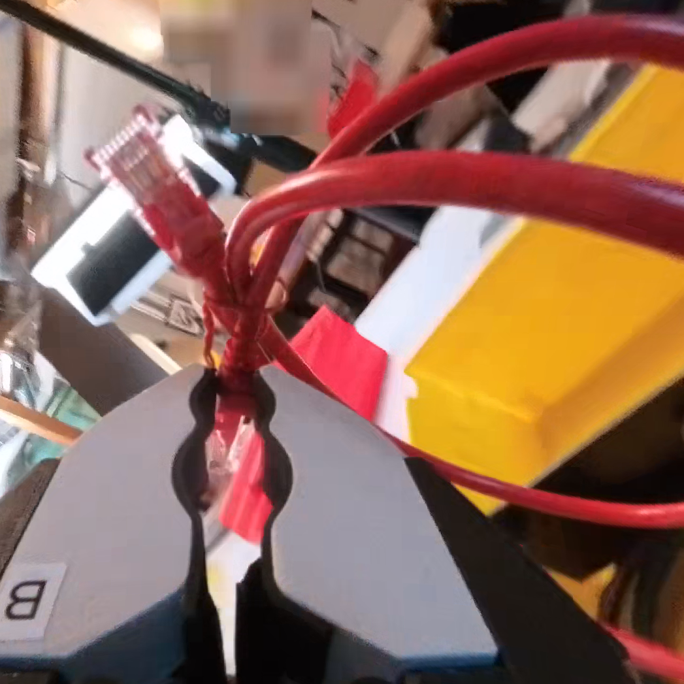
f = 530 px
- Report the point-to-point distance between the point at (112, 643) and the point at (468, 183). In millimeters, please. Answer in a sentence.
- Taking depth into account, the point at (112, 643) and the point at (468, 183) are 70 mm apart.
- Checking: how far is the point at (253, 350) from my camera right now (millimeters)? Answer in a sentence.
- The depth of the point at (253, 350) is 123 mm.
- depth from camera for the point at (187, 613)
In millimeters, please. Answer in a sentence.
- The estimated depth of the point at (187, 613) from the camera is 63 mm.
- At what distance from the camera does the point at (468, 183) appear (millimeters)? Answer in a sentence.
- The camera's distance to the point at (468, 183) comes out to 69 mm.
